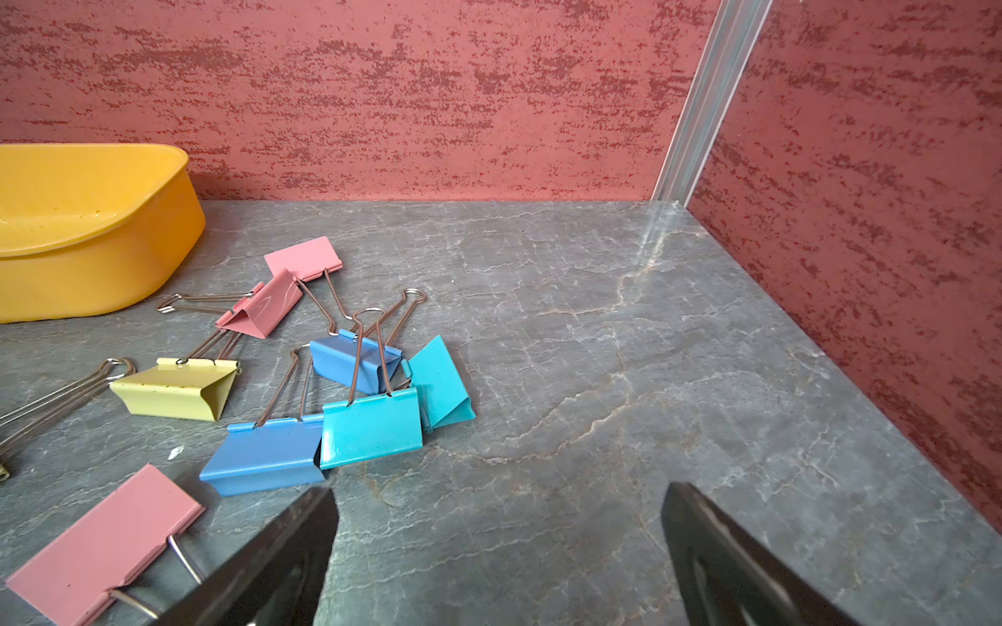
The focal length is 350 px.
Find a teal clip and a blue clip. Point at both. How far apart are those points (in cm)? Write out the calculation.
Teal clip: pixel (371, 434), depth ≈ 19.0 cm
Blue clip: pixel (265, 460), depth ≈ 17.9 cm
Difference across the image ≈ 5.1 cm
Depth difference = 19.0 - 17.9 = 1.1 cm
Straight-line distance = sqrt(difference across the image^2 + depth difference^2) = sqrt(5.1^2 + 1.1^2) = 5.2 cm
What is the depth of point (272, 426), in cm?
19.8
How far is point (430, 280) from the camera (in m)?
0.317
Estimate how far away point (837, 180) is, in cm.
29.3
